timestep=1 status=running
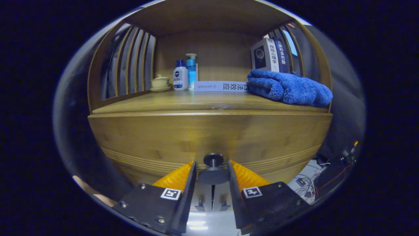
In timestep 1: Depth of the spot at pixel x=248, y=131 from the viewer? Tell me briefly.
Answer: Looks like 124 millimeters.
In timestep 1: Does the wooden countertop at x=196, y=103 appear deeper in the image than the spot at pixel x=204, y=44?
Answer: no
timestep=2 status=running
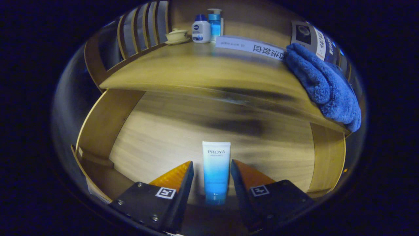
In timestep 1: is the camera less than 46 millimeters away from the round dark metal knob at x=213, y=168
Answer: no
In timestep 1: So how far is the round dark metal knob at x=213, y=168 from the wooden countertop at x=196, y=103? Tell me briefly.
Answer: About 87 millimeters.
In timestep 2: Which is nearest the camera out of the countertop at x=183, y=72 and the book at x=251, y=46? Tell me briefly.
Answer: That's the countertop.
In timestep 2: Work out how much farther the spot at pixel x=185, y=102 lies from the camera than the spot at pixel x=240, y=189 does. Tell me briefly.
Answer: 169 millimeters, approximately.
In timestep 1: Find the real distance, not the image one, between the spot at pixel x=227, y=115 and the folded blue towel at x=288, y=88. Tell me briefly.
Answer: I get 108 millimeters.
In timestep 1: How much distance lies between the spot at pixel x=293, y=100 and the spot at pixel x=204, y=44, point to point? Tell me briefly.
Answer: It's about 465 millimeters.
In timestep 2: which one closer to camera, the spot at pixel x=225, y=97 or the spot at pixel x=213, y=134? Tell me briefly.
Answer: The spot at pixel x=225, y=97 is closest.
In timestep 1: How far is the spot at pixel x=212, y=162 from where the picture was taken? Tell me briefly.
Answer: About 127 millimeters from the camera.
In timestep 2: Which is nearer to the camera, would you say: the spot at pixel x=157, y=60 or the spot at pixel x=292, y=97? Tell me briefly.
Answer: The spot at pixel x=292, y=97 is nearer.
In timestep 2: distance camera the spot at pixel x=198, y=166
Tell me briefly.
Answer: Somewhere near 166 millimeters.
